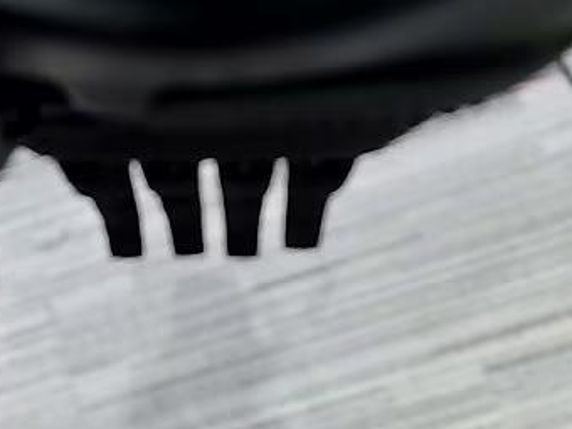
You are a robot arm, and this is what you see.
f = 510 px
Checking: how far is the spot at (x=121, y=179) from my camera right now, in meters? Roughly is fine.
0.10 m, roughly.
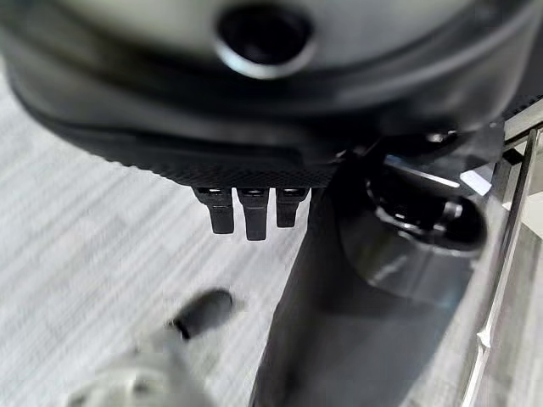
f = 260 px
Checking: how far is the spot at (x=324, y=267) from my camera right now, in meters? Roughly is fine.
0.07 m, roughly.
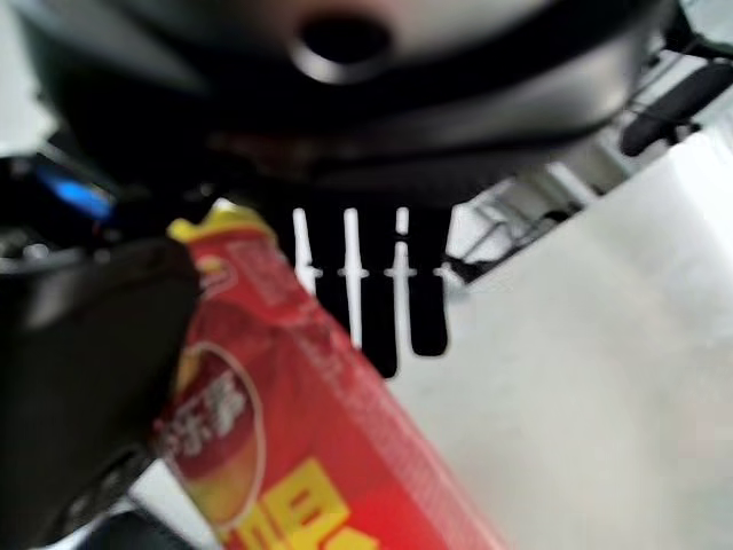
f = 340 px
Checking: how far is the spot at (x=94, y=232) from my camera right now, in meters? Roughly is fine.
0.06 m, roughly.
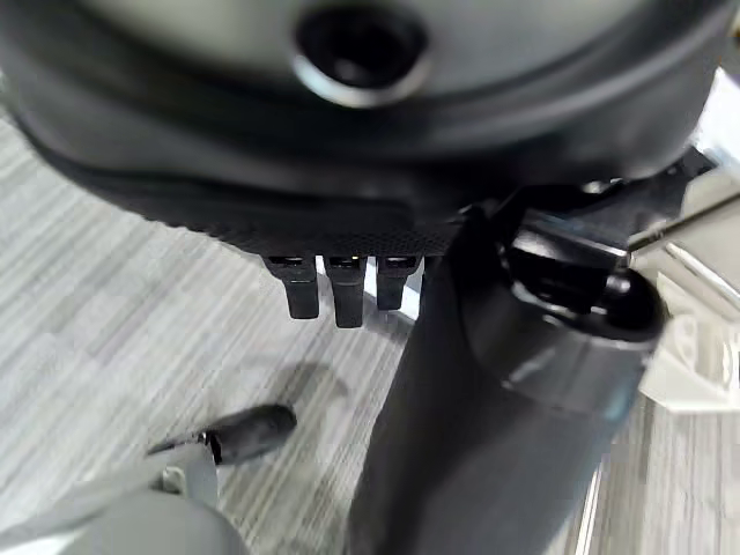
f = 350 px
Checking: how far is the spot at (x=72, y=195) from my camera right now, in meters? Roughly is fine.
0.62 m, roughly.
